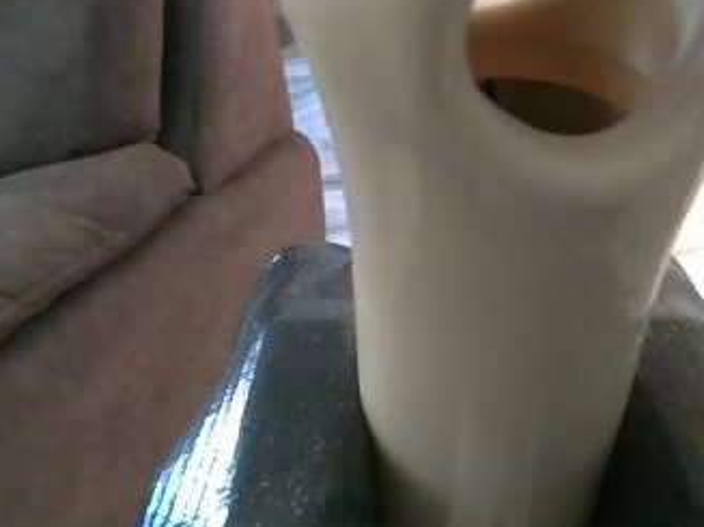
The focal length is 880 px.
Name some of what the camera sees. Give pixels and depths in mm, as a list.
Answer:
- cream broom handle [502,362]: 58 mm

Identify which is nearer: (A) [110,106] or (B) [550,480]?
(B) [550,480]

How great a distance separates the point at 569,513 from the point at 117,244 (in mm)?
817

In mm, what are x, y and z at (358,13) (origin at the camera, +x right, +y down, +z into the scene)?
(1, -18, 62)

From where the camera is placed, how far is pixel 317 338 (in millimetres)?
71

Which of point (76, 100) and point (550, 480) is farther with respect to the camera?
point (76, 100)

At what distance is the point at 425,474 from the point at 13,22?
89.5 cm

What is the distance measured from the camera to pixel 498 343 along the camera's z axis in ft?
0.189

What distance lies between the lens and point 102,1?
0.850 metres

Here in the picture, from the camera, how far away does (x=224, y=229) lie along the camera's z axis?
3.183 ft

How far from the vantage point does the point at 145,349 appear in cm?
89.1

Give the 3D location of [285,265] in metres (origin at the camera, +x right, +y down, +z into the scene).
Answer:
(-0.007, 0.000, 0.091)

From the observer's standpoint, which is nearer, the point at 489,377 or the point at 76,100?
the point at 489,377

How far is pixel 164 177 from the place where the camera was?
0.904 m

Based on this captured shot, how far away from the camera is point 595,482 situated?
0.066 metres

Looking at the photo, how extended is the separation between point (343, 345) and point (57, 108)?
0.858 metres

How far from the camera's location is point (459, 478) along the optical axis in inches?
2.55

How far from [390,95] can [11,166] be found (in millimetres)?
889
